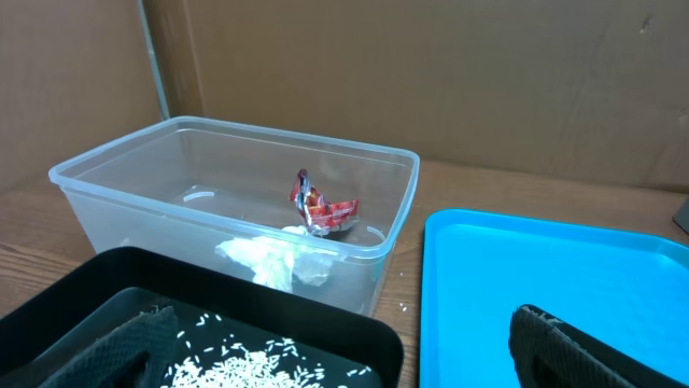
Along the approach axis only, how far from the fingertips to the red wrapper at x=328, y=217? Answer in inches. About 9.0 in.
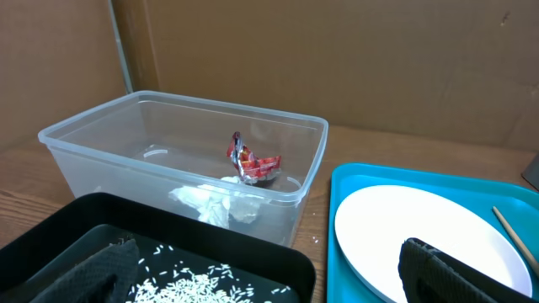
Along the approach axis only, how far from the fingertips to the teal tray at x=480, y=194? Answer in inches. About 10.6 in.
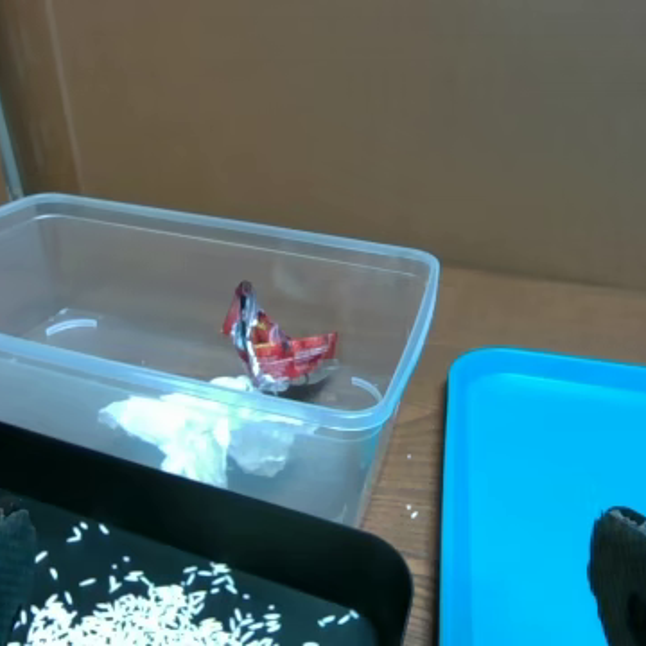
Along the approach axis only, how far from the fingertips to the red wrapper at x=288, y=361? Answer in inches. About 9.0 in.
